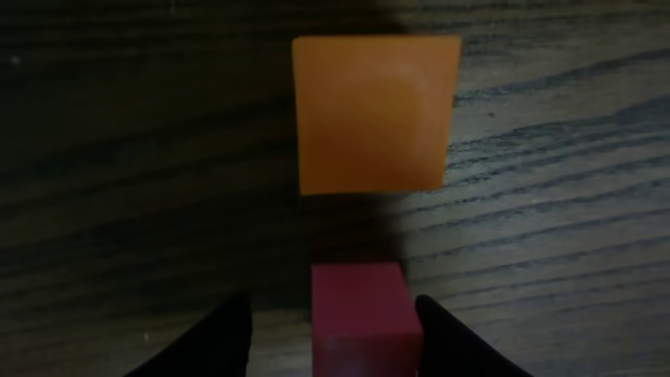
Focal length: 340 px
**Question:** If the lens is focused on the orange cube located at (375,82), should I tell the photographer to turn the focus nearer or farther to sharpen the red cube located at (366,325)?
**Answer:** Farther.

**Question:** Suppose a depth-based mist overlay is applied to the picture. Which of the red cube located at (366,325) or the orange cube located at (375,82) would be hidden more by the mist?
**Answer:** The red cube.

**Question:** If this picture were rotated 90 degrees clockwise, which of the red cube located at (366,325) or the orange cube located at (375,82) would be further left?
**Answer:** The red cube.

